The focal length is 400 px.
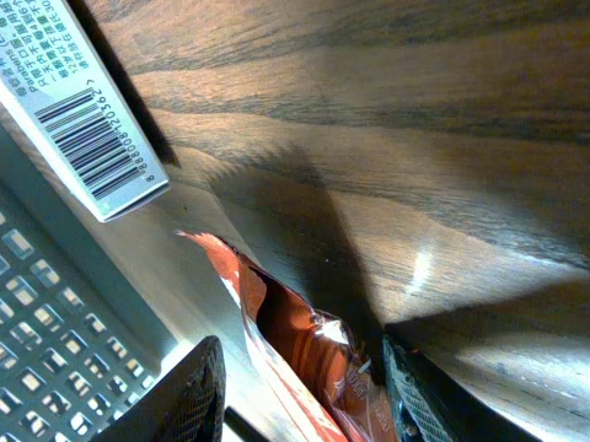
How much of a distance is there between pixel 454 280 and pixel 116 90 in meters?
0.095

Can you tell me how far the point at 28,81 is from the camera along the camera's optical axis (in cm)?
9.9

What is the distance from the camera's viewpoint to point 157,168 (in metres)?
0.116

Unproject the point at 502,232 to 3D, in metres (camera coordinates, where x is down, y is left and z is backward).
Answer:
(0.001, -0.025, -0.048)

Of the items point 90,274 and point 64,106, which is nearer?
point 64,106

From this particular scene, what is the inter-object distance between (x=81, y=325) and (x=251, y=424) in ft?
0.783

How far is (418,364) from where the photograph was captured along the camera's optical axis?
7.8 cm

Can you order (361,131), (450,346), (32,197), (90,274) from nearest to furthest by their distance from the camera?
(361,131) < (450,346) < (32,197) < (90,274)

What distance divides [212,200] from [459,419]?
0.078 m

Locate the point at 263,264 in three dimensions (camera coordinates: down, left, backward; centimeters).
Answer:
(1.2, 0.9, -11.4)

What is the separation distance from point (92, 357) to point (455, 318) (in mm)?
447

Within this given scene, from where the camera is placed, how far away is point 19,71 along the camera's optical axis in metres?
0.098

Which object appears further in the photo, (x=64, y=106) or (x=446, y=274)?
(x=64, y=106)

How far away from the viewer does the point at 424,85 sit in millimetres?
42

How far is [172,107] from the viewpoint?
0.297 ft

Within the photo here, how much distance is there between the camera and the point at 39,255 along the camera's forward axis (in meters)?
0.387

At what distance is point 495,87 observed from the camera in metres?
0.037

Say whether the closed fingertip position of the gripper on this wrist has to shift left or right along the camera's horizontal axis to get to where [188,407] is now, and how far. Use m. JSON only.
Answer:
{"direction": "left", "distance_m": 0.021}

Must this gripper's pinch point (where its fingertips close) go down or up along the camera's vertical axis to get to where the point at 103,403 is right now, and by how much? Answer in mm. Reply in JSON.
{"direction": "down", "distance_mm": 161}

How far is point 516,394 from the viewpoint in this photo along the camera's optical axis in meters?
0.068

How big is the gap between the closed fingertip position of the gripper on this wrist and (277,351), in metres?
0.011

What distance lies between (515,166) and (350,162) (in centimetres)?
2.3

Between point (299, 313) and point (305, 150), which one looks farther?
point (299, 313)

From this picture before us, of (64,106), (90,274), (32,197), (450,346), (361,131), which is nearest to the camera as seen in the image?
(361,131)

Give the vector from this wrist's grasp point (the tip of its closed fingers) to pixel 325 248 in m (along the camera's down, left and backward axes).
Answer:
(-0.029, -0.003, 0.012)

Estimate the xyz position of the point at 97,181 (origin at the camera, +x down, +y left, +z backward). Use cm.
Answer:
(-1.1, 5.4, -11.0)
